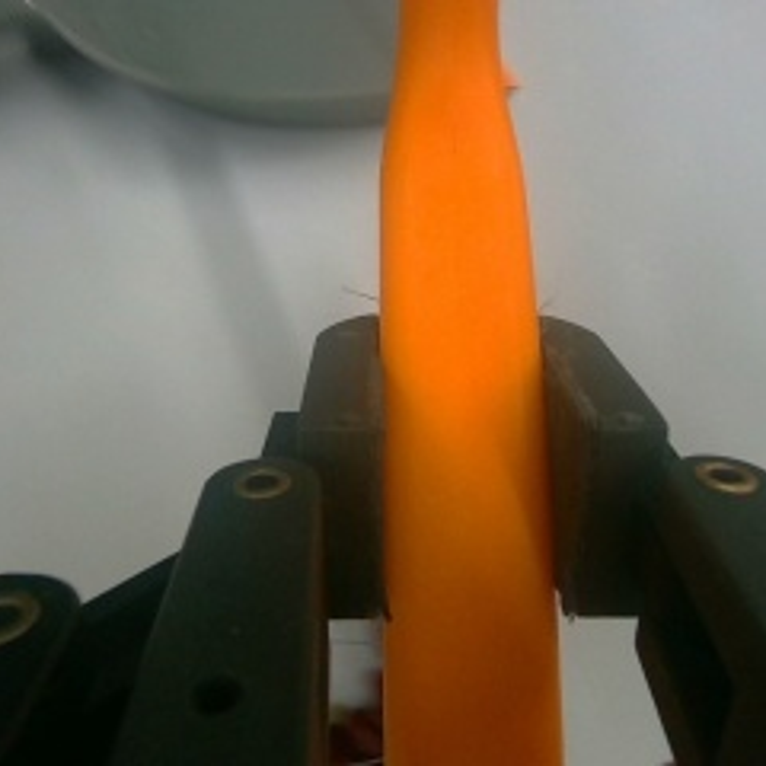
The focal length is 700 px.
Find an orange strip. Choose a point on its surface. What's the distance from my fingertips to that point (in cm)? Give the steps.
Where the fingertips would meet: pixel (455, 436), depth ≈ 11.2 cm
Orange strip: pixel (470, 636), depth ≈ 8.0 cm
Forward = object depth − fingertip depth = 8.0 − 11.2 = -3.2 cm
Right of the fingertips ≈ -0.1 cm
Down from the fingertips ≈ 2.1 cm
Distance = √(forward² + right² + down²) = √((-3.2)² + (-0.1)² + 2.1²) = 3.8 cm
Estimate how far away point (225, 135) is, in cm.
24.8
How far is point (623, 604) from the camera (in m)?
0.082
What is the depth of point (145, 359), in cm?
21.3
